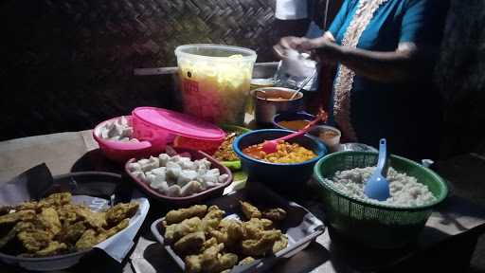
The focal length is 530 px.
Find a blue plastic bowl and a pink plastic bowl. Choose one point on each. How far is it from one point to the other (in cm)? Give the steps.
Blue plastic bowl: at (278, 169), depth ≈ 149.6 cm
Pink plastic bowl: at (190, 197), depth ≈ 140.9 cm
Difference across the image ≈ 24.9 cm
Depth difference = 149.6 - 140.9 = 8.7 cm
Distance = sqrt(difference across the image^2 + depth difference^2) = sqrt(24.9^2 + 8.7^2) = 26.4 cm
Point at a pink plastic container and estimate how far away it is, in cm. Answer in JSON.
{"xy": [170, 127], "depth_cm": 170.1}
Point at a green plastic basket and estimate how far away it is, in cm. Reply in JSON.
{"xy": [372, 213], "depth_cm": 128.1}
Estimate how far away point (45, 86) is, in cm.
225.9
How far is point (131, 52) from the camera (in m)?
2.384
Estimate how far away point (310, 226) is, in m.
1.373
